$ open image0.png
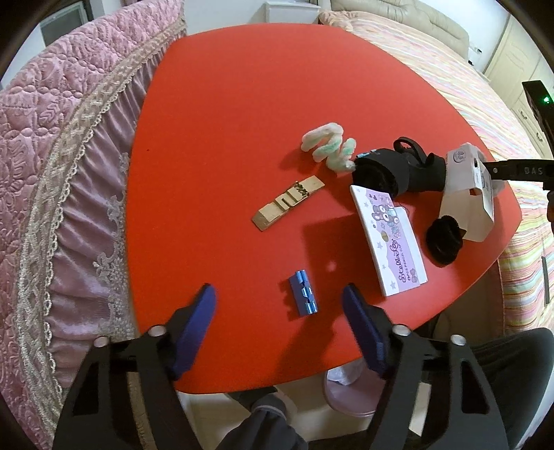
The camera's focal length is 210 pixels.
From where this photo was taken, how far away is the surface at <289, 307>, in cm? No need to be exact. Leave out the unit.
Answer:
12
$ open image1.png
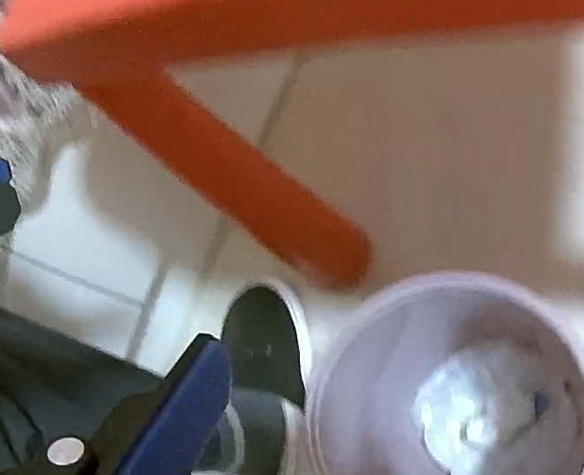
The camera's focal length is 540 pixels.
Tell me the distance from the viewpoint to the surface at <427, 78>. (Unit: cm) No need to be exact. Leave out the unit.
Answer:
68
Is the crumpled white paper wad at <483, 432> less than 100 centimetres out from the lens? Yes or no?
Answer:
Yes
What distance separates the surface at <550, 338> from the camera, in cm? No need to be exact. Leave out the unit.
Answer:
36
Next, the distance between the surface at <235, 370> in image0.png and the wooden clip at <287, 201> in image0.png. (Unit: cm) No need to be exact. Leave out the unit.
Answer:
11
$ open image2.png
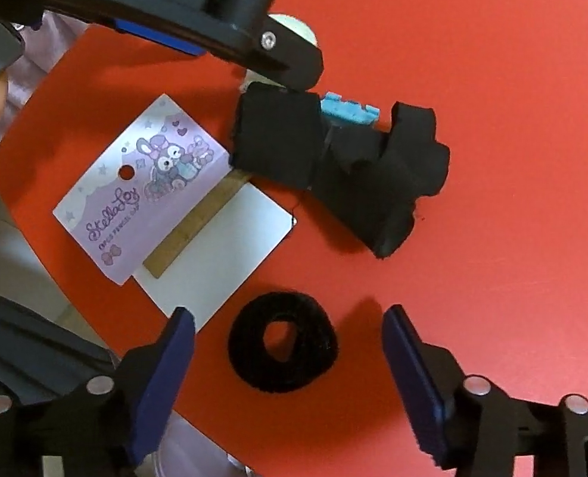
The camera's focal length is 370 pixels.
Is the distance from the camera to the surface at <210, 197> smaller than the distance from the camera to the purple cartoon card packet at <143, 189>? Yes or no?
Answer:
No
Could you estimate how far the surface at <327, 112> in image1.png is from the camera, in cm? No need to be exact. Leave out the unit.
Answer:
75
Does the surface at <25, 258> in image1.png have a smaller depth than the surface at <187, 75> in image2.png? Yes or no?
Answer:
No
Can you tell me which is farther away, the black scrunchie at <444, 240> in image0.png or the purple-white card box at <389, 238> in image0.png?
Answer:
black scrunchie
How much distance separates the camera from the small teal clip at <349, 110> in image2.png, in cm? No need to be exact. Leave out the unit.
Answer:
15
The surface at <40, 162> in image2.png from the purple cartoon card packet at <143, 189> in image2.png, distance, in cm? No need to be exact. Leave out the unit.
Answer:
11
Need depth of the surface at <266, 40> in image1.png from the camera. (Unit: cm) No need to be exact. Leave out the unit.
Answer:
20
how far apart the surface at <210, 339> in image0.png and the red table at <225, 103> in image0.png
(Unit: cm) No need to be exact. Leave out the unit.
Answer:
22
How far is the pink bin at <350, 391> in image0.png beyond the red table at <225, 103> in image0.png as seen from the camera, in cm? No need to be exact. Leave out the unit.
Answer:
23
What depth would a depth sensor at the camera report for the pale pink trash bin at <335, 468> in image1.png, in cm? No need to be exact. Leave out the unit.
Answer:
39
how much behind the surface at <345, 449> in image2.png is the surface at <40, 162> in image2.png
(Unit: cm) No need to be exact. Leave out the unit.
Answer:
6
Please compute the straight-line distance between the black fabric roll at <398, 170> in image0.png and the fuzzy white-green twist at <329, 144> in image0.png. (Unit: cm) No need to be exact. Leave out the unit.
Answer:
5
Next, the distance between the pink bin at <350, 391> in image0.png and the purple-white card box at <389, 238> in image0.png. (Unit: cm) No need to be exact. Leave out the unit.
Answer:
54
